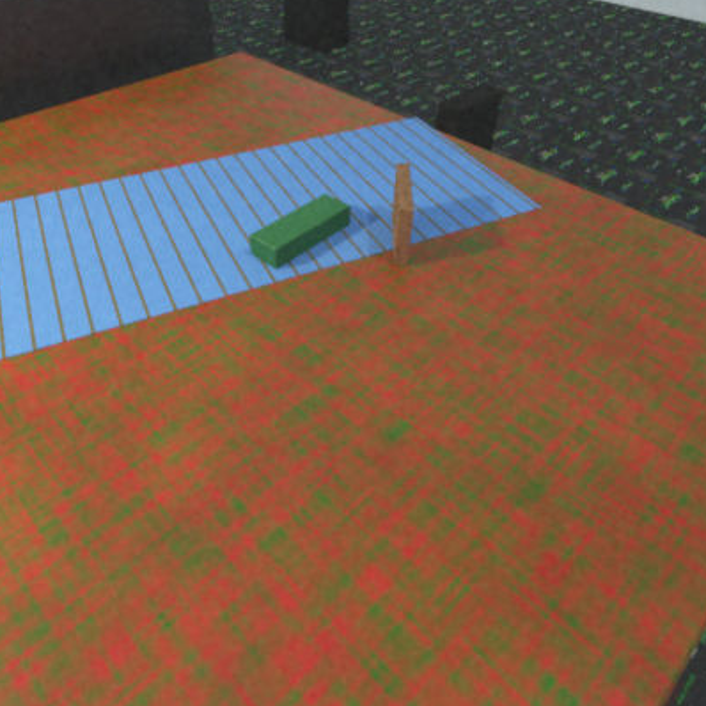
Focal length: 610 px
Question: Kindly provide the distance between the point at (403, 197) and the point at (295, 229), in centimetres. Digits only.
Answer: 9

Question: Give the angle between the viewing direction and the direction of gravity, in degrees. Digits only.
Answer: 45

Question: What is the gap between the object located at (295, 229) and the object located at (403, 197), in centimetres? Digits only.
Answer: 4

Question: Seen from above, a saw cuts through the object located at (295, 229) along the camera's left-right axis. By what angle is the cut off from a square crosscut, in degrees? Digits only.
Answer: 39

